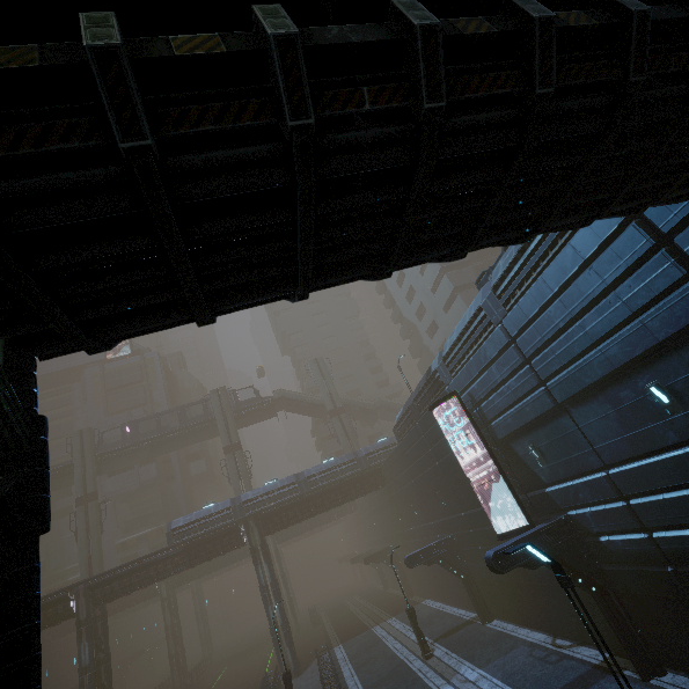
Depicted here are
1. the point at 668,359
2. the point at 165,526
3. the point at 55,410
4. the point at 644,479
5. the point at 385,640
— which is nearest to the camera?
the point at 668,359

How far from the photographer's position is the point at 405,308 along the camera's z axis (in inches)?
2092

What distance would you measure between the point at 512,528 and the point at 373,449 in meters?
19.3

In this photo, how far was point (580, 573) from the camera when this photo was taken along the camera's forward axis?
516 inches

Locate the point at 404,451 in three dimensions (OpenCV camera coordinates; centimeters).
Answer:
(460, 821, 2854)

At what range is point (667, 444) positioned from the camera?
1007 cm

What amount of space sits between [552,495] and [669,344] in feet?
25.5

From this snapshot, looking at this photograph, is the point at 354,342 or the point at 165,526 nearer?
the point at 165,526

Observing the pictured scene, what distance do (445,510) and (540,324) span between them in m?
17.1

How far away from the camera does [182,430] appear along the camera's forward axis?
4825 cm

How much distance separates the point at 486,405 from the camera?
55.4 ft

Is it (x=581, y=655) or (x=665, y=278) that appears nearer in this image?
(x=665, y=278)

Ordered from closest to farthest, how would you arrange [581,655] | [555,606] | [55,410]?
[581,655] < [555,606] < [55,410]

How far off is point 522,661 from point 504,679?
1.32 m

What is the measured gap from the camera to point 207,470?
59805mm

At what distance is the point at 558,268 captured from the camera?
37.5ft

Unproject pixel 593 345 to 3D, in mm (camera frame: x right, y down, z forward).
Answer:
(7372, 43, 11129)

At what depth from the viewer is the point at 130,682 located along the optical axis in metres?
56.6

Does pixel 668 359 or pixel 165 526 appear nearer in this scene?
pixel 668 359

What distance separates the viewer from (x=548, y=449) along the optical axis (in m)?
14.3

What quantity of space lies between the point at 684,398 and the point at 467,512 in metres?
15.1

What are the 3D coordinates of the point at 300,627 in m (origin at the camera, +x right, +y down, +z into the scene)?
(-5.86, 37.33, 48.61)

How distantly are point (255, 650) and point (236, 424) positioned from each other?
101ft
